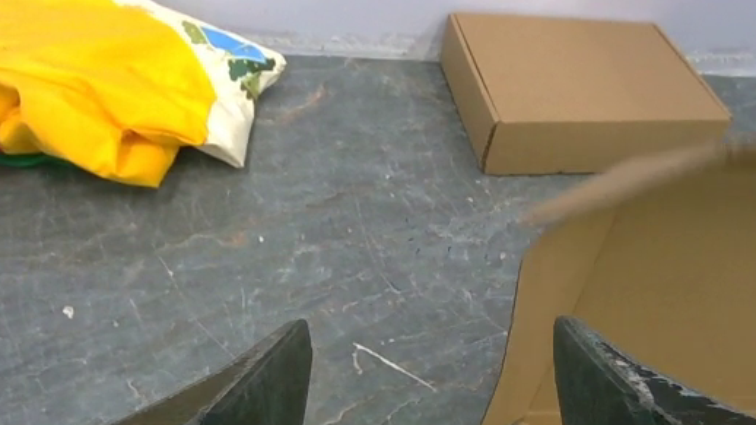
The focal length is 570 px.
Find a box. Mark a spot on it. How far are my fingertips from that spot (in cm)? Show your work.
Where the fingertips would meet: at (424, 333), depth ≈ 14.9 cm
Box: at (556, 95), depth ≈ 54.7 cm
Forward = object depth − fingertip depth = 54.7 − 14.9 = 39.8 cm
Right of the fingertips ≈ 12.1 cm
Down from the fingertips ≈ -17.6 cm
Total distance = √(forward² + right² + down²) = √(39.8² + 12.1² + (-17.6)²) = 45.2 cm
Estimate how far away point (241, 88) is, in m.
0.52
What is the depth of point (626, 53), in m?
0.62
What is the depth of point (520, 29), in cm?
61.2
